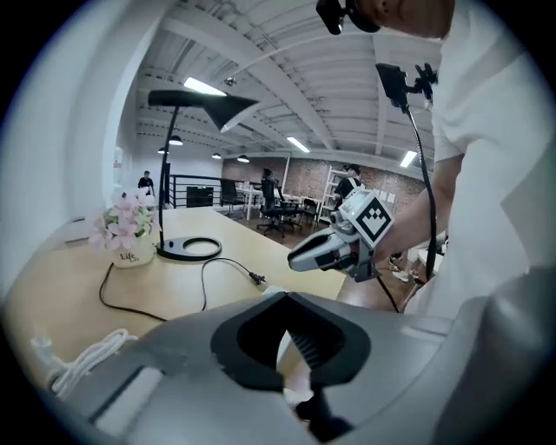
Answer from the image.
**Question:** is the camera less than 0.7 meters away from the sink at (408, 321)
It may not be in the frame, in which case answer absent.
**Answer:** absent

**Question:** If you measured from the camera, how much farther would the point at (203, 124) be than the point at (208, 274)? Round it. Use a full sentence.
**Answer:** Taking the point at (208, 274) as the reference, the point at (203, 124) is farther away by 3.2 meters.

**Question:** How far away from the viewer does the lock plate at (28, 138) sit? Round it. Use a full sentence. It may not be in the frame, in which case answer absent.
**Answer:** absent

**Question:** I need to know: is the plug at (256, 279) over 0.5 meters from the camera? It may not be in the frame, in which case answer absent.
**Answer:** Nope.

